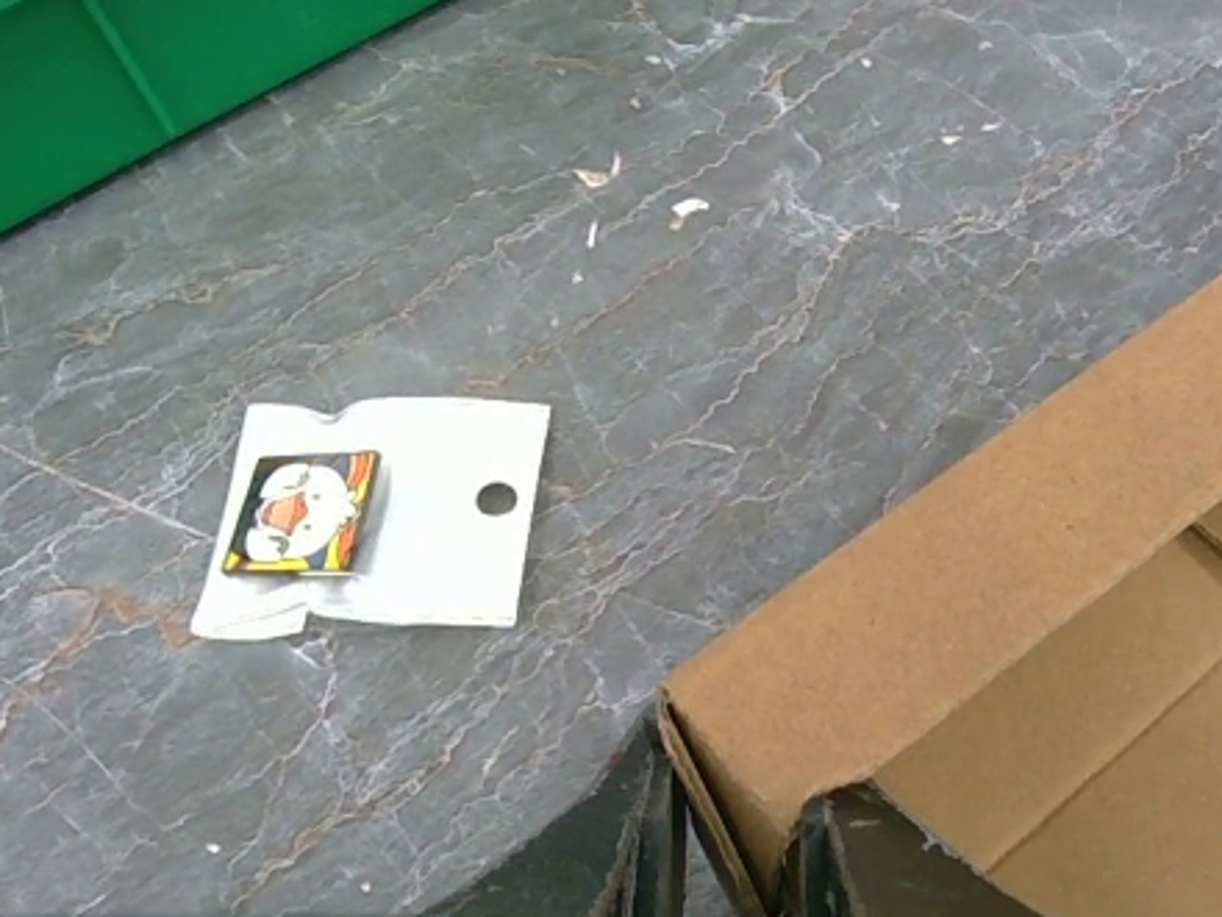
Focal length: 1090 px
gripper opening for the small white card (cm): 6.2
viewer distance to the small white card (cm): 20.9
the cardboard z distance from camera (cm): 19.1
